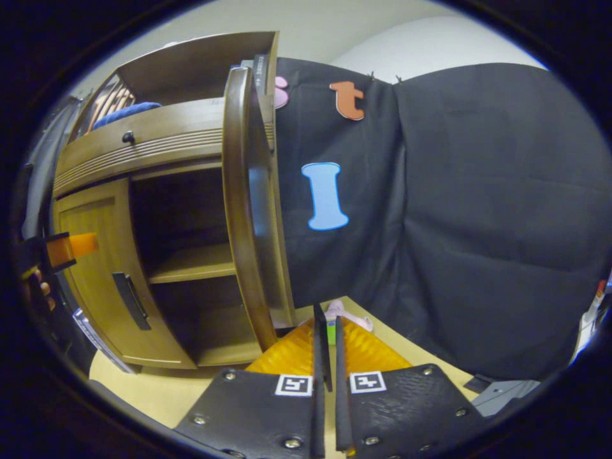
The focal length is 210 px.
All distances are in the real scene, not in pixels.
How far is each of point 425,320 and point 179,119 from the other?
1.423 m

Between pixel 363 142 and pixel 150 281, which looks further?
pixel 363 142

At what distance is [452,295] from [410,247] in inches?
14.23

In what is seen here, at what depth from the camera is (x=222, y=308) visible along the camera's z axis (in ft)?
2.107

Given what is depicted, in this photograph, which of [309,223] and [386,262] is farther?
[386,262]

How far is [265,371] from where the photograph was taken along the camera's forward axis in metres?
0.073

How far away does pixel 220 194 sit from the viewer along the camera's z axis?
1.911 feet

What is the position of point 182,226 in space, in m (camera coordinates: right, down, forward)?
(-0.386, -0.013, 0.553)

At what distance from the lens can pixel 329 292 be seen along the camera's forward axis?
3.019 feet

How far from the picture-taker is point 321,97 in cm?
77.6

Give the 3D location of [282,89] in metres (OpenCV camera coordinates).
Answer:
(-0.121, -0.717, 0.718)

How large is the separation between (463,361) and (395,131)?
148.6 centimetres

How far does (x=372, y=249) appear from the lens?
0.951 meters

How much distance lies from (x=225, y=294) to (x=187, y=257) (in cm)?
28.3

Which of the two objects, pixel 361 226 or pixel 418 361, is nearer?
pixel 418 361

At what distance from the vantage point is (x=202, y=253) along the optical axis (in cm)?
48.0

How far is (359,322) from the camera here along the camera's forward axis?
57.9 centimetres
